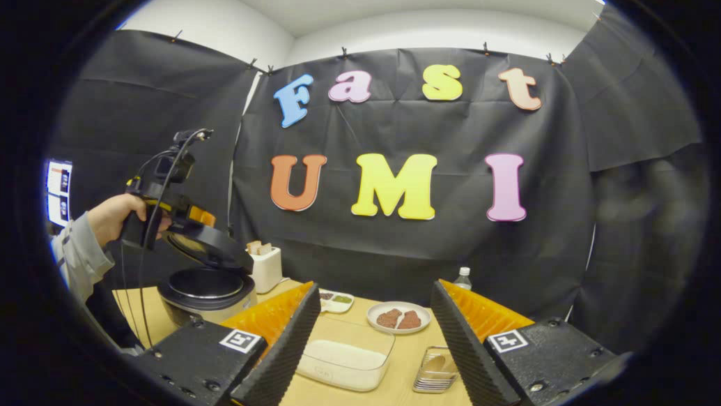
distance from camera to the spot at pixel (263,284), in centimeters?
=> 69.2 cm
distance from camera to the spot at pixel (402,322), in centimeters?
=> 55.5 cm
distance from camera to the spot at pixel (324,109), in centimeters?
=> 100.9 cm
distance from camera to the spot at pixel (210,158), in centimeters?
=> 96.8 cm
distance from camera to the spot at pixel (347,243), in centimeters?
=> 92.2 cm
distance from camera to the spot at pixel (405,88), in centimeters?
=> 88.9 cm
